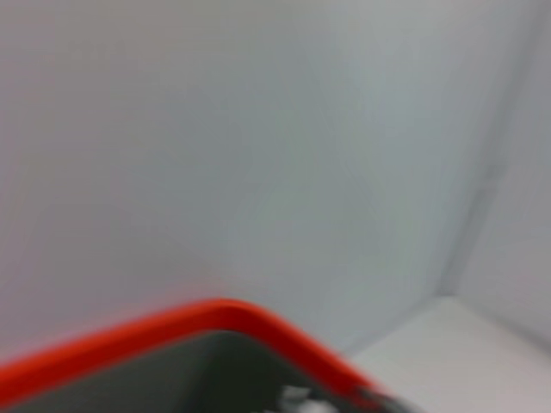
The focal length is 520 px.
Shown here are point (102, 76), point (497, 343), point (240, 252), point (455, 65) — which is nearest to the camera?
point (102, 76)

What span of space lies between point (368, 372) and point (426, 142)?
290 millimetres

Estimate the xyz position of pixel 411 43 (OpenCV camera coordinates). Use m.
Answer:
(0.135, -0.159, 0.506)

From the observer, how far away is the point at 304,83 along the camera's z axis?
1.334 ft

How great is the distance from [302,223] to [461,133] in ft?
1.043

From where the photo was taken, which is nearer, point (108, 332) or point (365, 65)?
point (108, 332)

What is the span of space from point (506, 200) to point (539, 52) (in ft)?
0.728

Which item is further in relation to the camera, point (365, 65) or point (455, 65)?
point (455, 65)

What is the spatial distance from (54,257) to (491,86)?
0.605m

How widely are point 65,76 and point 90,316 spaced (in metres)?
0.149

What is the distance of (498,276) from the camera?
2.792 feet

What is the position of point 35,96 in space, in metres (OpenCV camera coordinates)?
(-0.114, -0.055, 0.259)

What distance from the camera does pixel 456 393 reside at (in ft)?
2.153

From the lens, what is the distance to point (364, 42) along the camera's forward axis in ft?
1.467

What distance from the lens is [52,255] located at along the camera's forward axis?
29.5 centimetres

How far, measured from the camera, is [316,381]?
0.380m

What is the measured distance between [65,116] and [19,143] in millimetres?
26

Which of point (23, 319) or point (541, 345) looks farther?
point (541, 345)

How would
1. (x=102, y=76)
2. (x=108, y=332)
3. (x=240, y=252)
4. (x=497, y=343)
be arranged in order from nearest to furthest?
(x=102, y=76)
(x=108, y=332)
(x=240, y=252)
(x=497, y=343)

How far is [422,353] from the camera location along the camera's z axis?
0.715m

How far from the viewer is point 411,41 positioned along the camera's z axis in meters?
0.504

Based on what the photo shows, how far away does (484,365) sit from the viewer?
0.724 metres

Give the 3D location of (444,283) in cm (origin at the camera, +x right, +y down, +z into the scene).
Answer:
(28.1, 11.9, 84.9)
